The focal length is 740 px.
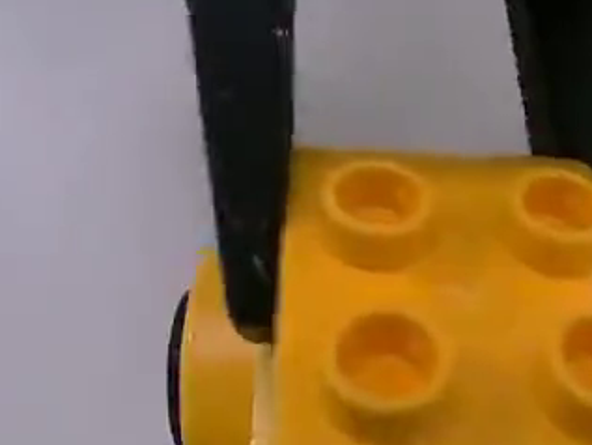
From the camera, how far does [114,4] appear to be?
22.1 cm

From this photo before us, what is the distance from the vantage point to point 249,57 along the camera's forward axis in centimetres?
6.4

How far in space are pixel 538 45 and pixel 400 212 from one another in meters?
0.042

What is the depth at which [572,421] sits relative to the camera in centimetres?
5.2

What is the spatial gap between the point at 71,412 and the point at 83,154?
6.8cm

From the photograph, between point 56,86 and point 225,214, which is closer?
point 225,214

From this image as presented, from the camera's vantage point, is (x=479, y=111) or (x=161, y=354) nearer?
(x=161, y=354)

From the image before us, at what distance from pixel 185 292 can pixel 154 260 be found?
0.017 meters

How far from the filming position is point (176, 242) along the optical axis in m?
0.153

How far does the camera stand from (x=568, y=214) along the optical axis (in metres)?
0.067

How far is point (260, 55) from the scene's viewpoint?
64 millimetres

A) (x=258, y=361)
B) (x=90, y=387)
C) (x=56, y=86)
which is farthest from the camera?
(x=56, y=86)

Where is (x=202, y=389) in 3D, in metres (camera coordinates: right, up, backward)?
(-0.012, -0.021, -0.095)

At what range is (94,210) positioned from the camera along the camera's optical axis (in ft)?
0.531

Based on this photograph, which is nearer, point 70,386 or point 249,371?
point 249,371

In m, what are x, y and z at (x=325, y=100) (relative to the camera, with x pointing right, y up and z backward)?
(0.008, 0.030, -0.183)

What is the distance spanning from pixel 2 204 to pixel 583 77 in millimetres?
127

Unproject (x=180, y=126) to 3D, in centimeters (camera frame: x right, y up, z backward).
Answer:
(-2.7, 2.2, -18.0)

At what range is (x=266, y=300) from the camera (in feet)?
0.230

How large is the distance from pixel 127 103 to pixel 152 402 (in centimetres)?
8.6

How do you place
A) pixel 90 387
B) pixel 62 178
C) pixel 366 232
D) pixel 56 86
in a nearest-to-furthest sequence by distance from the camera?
pixel 366 232 < pixel 90 387 < pixel 62 178 < pixel 56 86

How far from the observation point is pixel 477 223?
0.219 ft

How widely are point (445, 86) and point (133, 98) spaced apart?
0.077 metres
